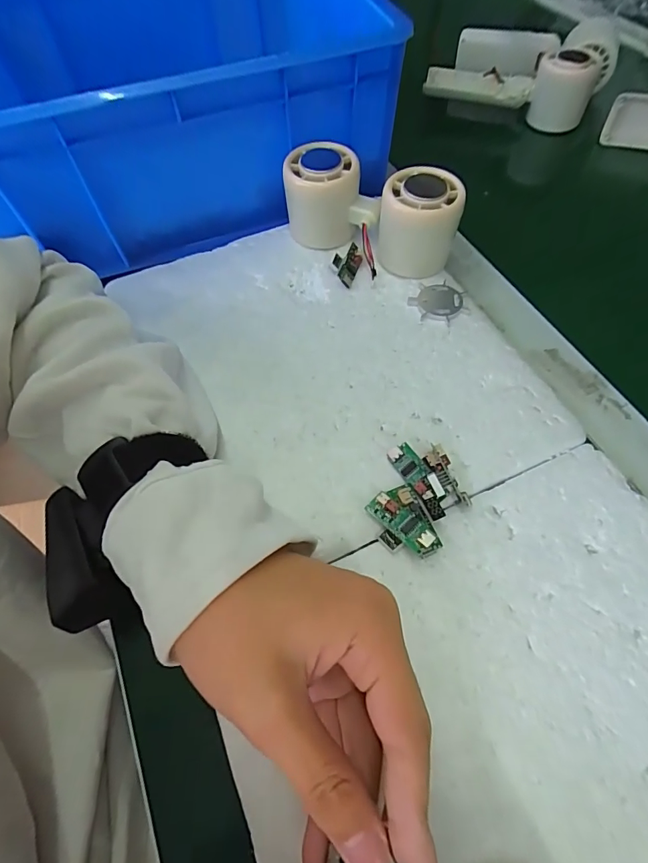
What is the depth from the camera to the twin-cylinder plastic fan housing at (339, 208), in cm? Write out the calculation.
Opposite edges: (281, 170), (462, 214)
Actual span parallel to the image plane ≈ 13.8 cm
Span in pixels = √((462 - 281)² + (214 - 170)²) = 186 px
Focal length ≈ 440 px
Distance from the camera = focal length × actual span / span in pixels = 440 × 13.8 / 186 = 32.6 cm
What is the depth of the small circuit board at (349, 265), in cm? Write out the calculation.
Opposite edges: (334, 254), (353, 282)
Actual span parallel to the image plane ≈ 2.5 cm
Span in pixels = √((353 - 334)² + (282 - 254)²) = 34 px
Distance from the camera = focal length × actual span / span in pixels = 440 × 2.5 / 34 = 32.4 cm
